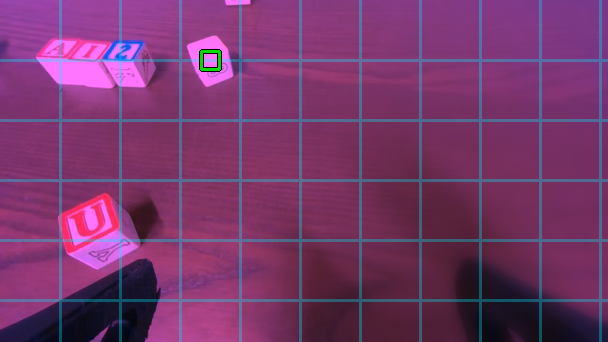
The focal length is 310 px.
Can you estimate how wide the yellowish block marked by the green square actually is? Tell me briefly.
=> My estimate is 1.3 inches.
